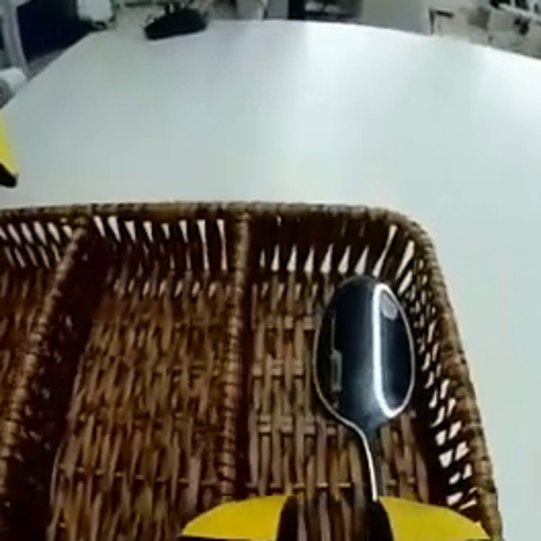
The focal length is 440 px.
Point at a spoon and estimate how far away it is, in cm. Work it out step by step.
Location: (363, 367)
Endpoints: (318, 393), (410, 393)
Apparent size = 410 − 318 = 92 px
True size ≈ 3.7 cm
Distance from the camera = focal length × true size ÷ apparent size = 440 × 3.7 ÷ 92 = 17.7 cm
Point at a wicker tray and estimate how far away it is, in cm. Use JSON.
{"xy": [99, 380], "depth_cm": 17.7}
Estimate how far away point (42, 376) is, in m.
0.144
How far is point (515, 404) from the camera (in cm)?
19.4
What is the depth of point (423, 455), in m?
0.166
